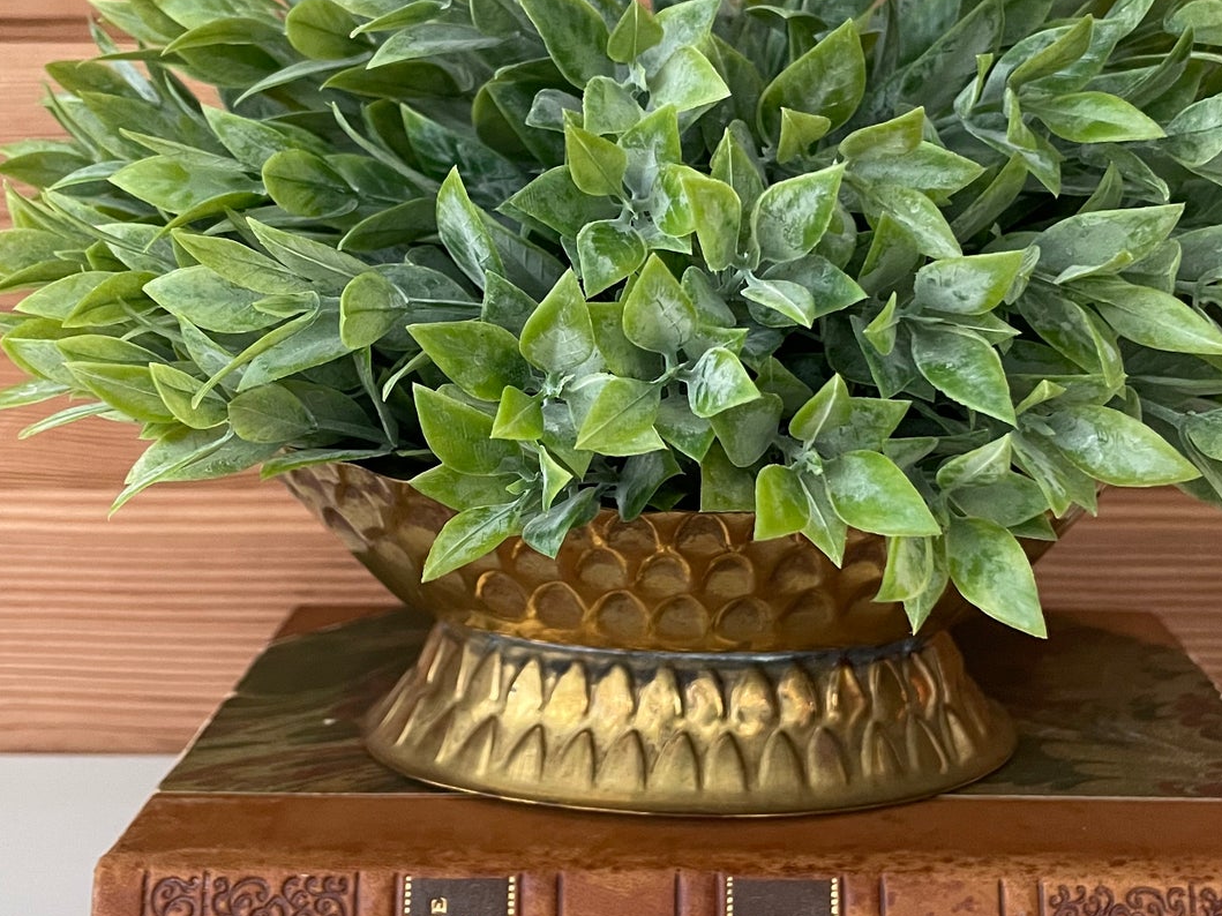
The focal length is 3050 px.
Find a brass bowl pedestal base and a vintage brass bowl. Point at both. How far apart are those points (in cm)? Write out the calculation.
Brass bowl pedestal base: at (689, 725), depth ≈ 49.1 cm
Vintage brass bowl: at (661, 668), depth ≈ 49.2 cm
Gap in the image plane ≈ 1.0 cm
Depth gap = 49.2 − 49.1 = 0.1 cm
Straight-line distance = √(gap in the image plane² + depth gap²) = √(1.0² + 0.1²) = 1.0 cm
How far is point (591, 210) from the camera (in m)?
0.46
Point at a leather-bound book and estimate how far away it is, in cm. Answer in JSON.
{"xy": [751, 910], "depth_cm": 46.9}
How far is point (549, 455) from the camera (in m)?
0.44
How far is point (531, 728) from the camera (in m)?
0.50
